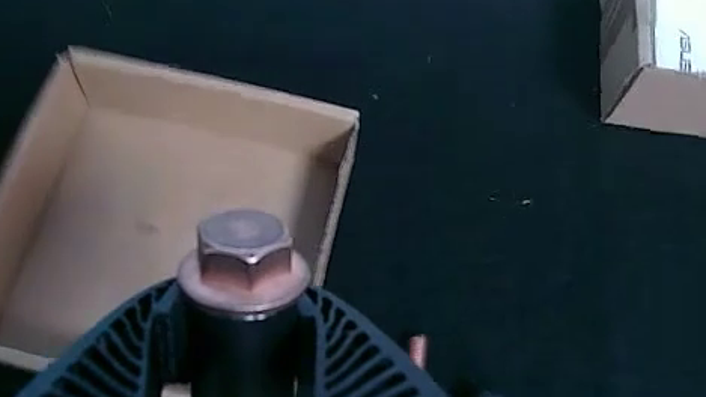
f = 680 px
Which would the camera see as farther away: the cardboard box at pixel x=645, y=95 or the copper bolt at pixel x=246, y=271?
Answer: The cardboard box.
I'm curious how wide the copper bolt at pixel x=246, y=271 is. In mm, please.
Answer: 20 millimeters.
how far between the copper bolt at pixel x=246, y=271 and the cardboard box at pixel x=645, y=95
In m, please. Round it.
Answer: 0.30 meters.
